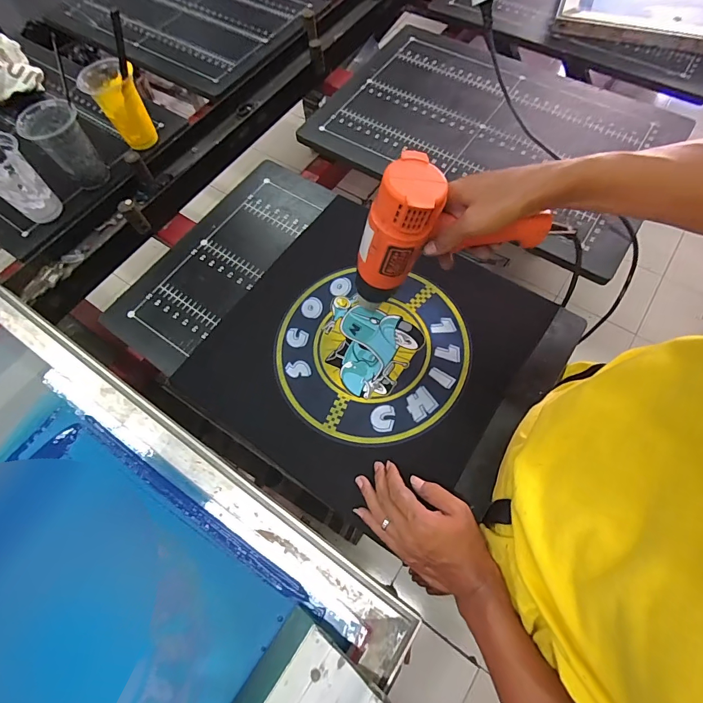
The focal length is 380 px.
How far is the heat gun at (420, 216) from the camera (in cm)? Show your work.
Edge pixels: (365, 226), (551, 226)
Actual size ≈ 20.0 cm
Size in the image = 551 - 365 = 186 px
Distance from the camera = focal length × actual size / size in the image = 380 × 20.0 / 186 = 40.9 cm
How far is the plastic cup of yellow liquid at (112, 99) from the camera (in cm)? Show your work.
Edge pixels: (88, 65), (156, 143)
Actual size ≈ 18.4 cm
Size in the image = √((156 - 88)² + (143 - 65)²) = 103 px
Distance from the camera = focal length × actual size / size in the image = 380 × 18.4 / 103 = 67.9 cm
